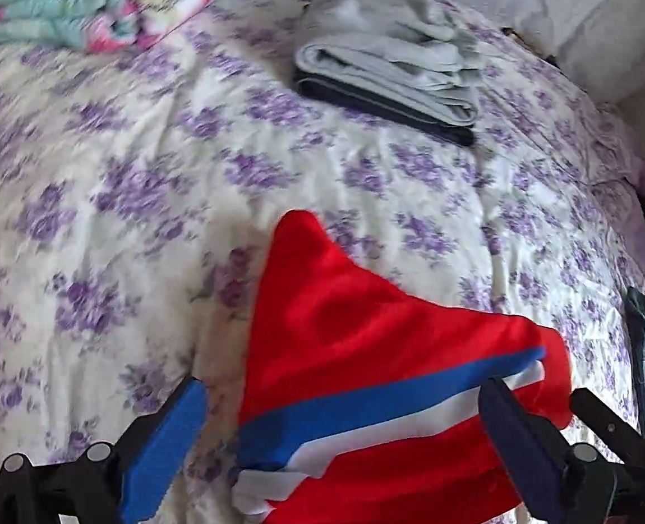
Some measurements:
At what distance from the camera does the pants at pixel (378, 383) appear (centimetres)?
About 17.3cm.

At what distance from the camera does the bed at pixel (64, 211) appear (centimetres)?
About 19.0cm.

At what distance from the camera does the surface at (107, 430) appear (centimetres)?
About 15.1cm.

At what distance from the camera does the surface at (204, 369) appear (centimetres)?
About 18.9cm.

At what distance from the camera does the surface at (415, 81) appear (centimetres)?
About 34.2cm.

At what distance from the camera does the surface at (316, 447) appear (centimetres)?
About 15.1cm.

